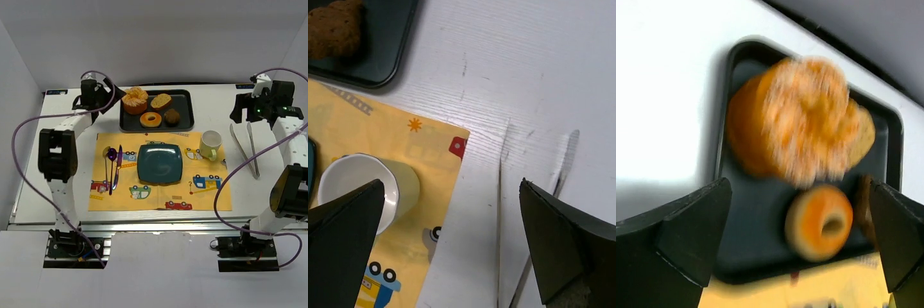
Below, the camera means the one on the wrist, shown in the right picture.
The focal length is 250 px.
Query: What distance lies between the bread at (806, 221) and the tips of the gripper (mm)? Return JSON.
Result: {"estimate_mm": 132}
